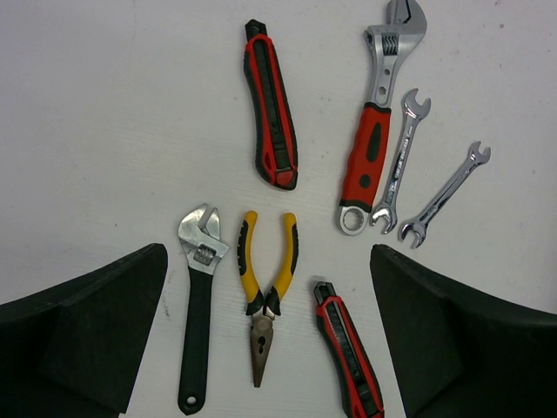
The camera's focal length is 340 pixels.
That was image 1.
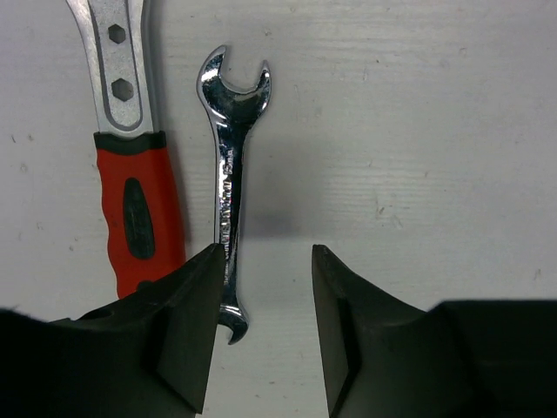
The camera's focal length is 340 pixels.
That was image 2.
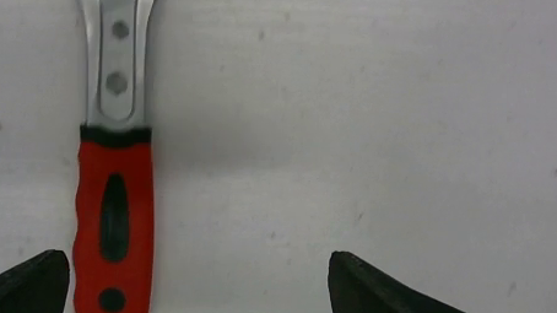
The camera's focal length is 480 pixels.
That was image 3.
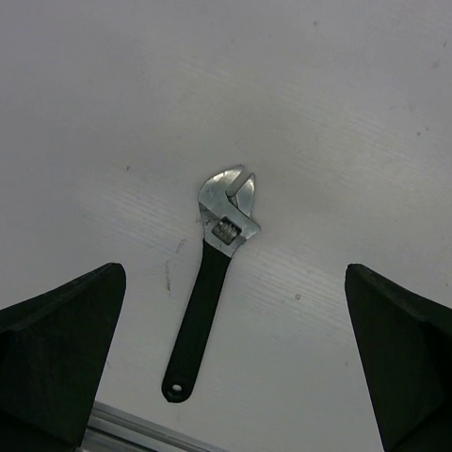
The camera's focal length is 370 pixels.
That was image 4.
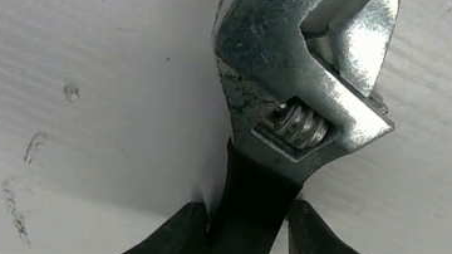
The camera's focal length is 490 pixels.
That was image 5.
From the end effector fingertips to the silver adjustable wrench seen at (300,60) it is 58 millimetres.
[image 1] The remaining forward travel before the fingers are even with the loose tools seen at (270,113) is 187 millimetres.
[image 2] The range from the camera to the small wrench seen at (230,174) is 160 millimetres.
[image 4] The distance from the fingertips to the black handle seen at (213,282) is 120 millimetres.
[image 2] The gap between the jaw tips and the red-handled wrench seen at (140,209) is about 60 millimetres.
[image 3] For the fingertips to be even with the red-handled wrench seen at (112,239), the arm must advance 39 millimetres.
